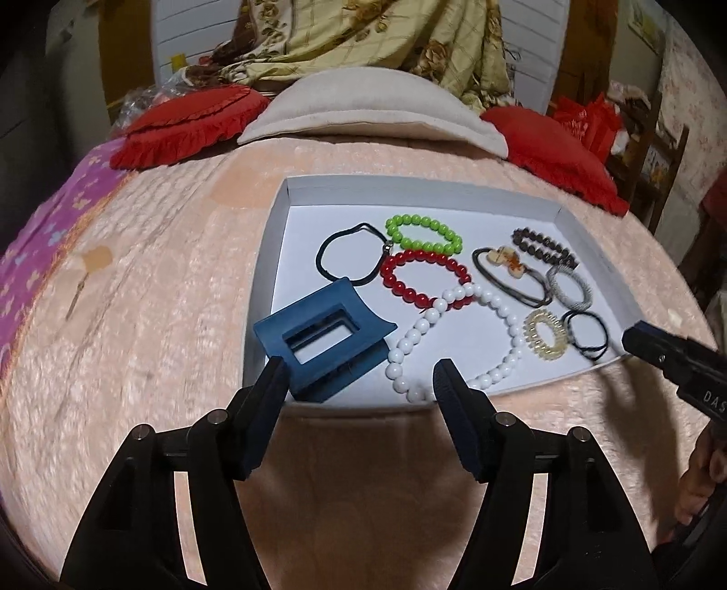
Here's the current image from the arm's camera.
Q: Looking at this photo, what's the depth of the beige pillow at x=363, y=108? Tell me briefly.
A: Roughly 35 centimetres.
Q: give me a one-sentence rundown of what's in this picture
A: A shallow white box holding beaded bracelets, dark bands and a blue object with a rectangular opening sits on a pale pink bedspread, with pillows behind it and black gripper jaws in front.
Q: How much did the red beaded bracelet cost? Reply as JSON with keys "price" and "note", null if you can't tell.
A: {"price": null, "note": "can't tell the price from the photo"}
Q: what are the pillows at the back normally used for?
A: Resting your head on.
